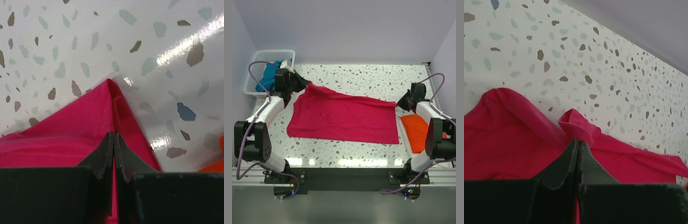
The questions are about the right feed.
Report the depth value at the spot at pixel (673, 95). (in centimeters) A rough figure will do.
60 cm
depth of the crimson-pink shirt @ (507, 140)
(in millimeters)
280 mm
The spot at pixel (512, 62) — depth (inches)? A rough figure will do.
12 in
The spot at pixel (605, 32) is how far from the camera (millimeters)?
442 mm
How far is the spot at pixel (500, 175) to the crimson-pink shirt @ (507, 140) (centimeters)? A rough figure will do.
5 cm
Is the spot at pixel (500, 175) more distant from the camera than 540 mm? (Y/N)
N
